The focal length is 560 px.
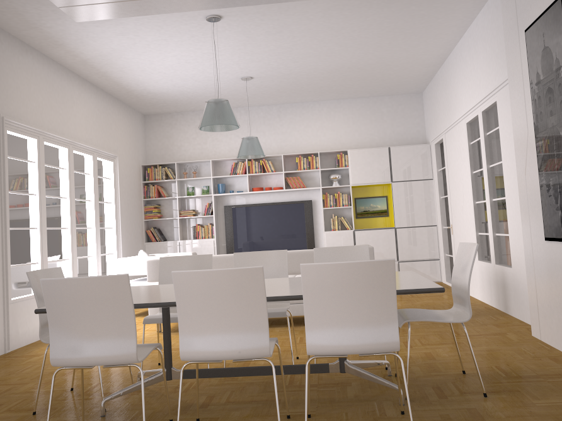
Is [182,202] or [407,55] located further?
[182,202]

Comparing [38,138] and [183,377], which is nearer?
[183,377]

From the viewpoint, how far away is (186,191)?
420 inches

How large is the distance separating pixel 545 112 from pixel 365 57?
399cm

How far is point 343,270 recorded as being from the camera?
2.78 m

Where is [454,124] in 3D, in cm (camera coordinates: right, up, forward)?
(252, 125, 805)

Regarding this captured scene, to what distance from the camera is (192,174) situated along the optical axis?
1067 cm

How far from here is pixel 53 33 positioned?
20.7 feet

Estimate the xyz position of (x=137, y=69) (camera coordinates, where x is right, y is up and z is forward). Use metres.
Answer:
(-2.04, 2.01, 7.88)

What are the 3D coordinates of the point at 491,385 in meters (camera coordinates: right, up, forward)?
(1.38, -1.15, 3.71)

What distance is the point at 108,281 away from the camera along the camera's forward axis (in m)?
2.88

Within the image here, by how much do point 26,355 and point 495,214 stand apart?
5.38 metres

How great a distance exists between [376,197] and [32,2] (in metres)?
6.72

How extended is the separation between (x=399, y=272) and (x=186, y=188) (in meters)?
6.99

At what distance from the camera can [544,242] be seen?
183 inches

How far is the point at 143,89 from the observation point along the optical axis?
8985 mm

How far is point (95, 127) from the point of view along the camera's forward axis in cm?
847

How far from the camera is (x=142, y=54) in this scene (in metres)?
7.24

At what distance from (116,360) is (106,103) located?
22.3ft

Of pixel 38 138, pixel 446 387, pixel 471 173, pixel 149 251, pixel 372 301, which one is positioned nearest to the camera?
pixel 372 301

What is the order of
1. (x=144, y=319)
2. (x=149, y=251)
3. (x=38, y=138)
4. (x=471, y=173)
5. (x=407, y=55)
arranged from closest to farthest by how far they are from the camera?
1. (x=144, y=319)
2. (x=38, y=138)
3. (x=471, y=173)
4. (x=407, y=55)
5. (x=149, y=251)

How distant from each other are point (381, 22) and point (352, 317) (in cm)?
476

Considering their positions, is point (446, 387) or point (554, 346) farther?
point (554, 346)
